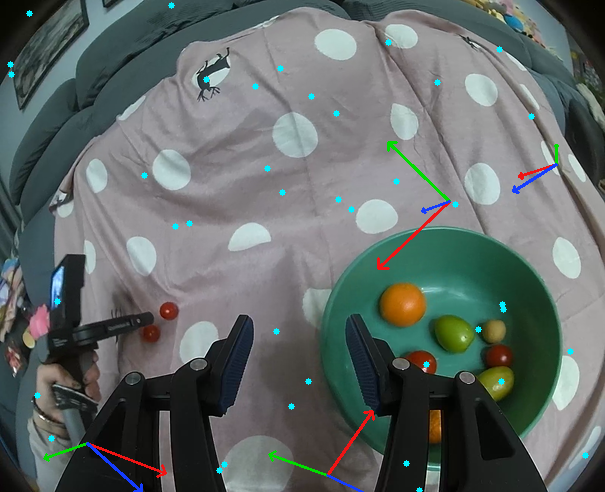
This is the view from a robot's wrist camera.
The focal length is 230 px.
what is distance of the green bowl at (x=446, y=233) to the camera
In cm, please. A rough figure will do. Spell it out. nineteen centimetres
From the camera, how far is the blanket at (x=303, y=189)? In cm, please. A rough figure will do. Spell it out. thirty-five centimetres
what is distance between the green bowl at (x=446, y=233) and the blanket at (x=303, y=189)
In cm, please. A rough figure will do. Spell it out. twenty-three centimetres
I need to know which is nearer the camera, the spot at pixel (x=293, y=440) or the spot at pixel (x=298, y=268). the spot at pixel (x=293, y=440)
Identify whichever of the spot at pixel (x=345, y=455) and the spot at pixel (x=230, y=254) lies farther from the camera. the spot at pixel (x=230, y=254)
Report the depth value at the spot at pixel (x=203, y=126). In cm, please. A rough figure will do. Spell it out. twenty-eight centimetres
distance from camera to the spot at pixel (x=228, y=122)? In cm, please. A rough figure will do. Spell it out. twenty-eight centimetres
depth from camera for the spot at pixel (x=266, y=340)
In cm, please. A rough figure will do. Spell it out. twenty-five centimetres
